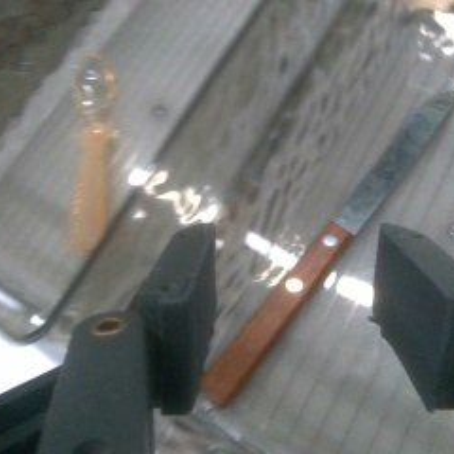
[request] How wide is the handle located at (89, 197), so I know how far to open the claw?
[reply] 17 mm
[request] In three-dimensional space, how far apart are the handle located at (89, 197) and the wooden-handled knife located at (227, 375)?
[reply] 126 mm
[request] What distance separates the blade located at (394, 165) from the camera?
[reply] 208 mm
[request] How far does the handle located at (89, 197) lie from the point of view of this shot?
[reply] 231 mm
